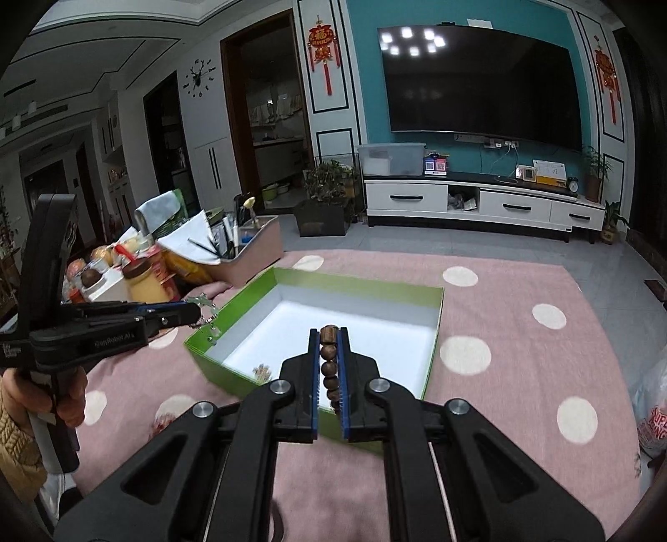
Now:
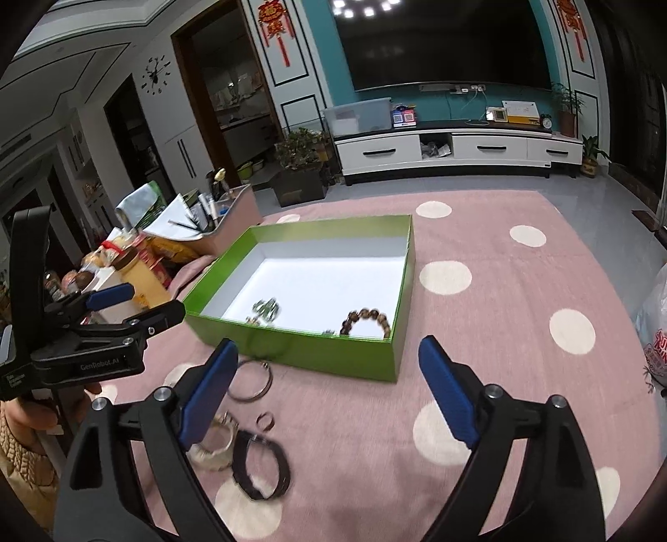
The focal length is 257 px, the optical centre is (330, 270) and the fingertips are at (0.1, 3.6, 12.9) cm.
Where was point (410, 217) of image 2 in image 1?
[443, 289]
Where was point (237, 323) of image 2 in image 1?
[238, 375]
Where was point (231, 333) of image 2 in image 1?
[231, 383]
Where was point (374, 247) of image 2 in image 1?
[399, 313]
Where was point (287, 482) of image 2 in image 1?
[280, 539]
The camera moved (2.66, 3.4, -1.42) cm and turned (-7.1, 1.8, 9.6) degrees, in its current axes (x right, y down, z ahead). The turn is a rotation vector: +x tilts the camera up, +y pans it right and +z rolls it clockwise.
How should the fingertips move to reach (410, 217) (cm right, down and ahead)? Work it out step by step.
Same point in image 1: (443, 289)
Lens distortion: too large to triangulate
Depth by eye ≈ 32.1 cm
Right of the camera ≈ 10.6 cm
Down from the camera ≈ -7.1 cm
From the fingertips = (right, down, depth) - fingertips = (10.6, -7.1, 32.1) - (0.1, 3.6, 12.9) = (10.5, -10.7, 19.2) cm
If I closed now, would that point be between the fingertips? no
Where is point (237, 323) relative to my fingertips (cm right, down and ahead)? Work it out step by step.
Same point in image 1: (238, 375)
Lens distortion: too large to triangulate
Depth by eye ≈ 24.4 cm
Right of the camera ≈ -9.4 cm
Down from the camera ≈ 5.4 cm
From the fingertips = (right, down, depth) - fingertips = (-9.4, 5.4, 24.4) - (0.1, 3.6, 12.9) = (-9.5, 1.8, 11.5) cm
If I closed now, would that point be between the fingertips? no
